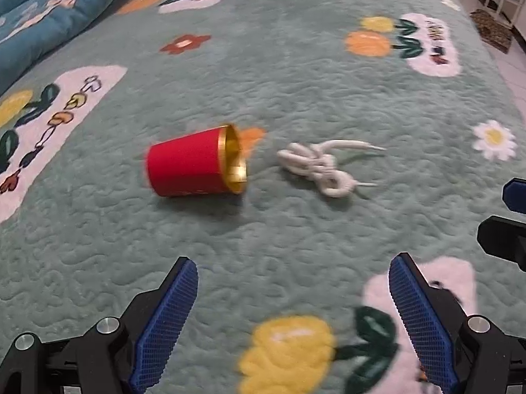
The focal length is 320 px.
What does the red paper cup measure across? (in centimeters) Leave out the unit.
5

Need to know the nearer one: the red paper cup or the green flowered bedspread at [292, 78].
red paper cup

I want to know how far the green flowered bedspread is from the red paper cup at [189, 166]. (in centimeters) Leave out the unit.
22

